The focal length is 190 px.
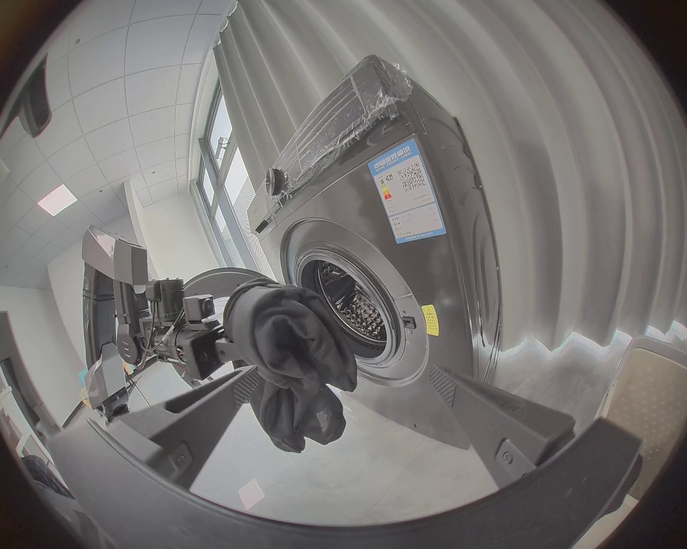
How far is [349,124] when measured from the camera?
189mm

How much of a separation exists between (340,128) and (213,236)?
13.100 ft

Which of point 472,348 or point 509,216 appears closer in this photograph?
point 472,348

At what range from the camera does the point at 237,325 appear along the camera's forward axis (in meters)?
0.152

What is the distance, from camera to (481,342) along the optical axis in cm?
26.0

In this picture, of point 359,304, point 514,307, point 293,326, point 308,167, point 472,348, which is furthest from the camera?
point 359,304

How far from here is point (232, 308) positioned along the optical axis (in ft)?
0.552

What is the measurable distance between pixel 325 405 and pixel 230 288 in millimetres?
438

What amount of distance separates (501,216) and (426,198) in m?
0.432

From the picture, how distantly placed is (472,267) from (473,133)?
0.438 meters

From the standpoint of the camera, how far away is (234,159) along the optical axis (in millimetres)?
1812

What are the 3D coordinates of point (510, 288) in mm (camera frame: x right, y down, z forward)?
(532, 45, 471)

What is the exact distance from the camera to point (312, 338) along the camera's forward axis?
0.164m

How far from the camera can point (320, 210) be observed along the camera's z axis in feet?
1.020

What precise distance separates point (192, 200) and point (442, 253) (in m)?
4.565

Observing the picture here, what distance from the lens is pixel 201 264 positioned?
3.068 meters

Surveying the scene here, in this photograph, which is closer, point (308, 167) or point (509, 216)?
point (308, 167)

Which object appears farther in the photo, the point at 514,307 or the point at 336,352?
the point at 514,307

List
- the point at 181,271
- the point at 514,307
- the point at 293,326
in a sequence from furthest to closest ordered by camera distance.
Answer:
1. the point at 181,271
2. the point at 514,307
3. the point at 293,326

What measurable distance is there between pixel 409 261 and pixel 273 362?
0.642ft

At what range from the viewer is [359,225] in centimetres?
26.8

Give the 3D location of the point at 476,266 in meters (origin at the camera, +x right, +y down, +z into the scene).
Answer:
(0.189, -0.012, 0.232)

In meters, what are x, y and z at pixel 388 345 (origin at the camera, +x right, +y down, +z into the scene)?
(0.089, 0.144, 0.358)
